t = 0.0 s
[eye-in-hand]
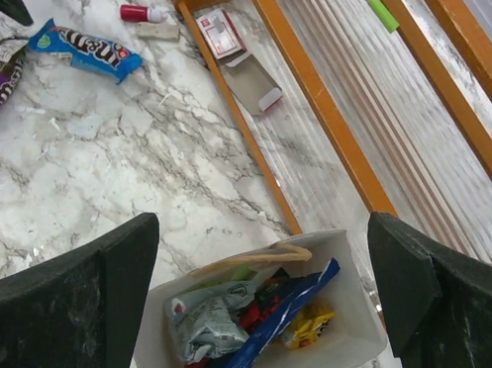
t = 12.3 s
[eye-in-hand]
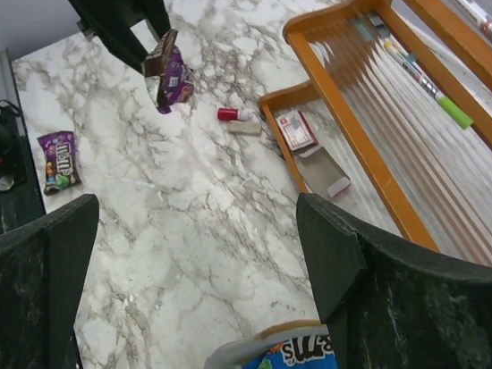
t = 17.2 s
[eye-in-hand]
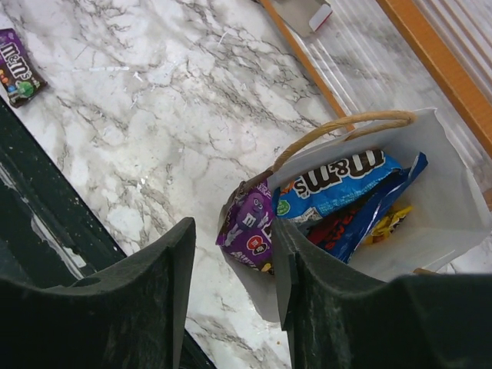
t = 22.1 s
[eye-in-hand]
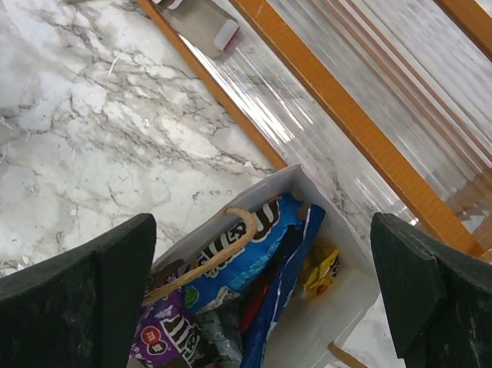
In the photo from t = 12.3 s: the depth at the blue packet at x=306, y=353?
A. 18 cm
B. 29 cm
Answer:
B
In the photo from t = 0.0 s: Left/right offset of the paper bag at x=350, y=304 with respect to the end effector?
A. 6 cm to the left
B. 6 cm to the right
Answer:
B
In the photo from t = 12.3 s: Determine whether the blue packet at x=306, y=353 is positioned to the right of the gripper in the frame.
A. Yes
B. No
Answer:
A
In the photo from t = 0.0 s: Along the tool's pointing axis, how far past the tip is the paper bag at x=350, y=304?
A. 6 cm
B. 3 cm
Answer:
B
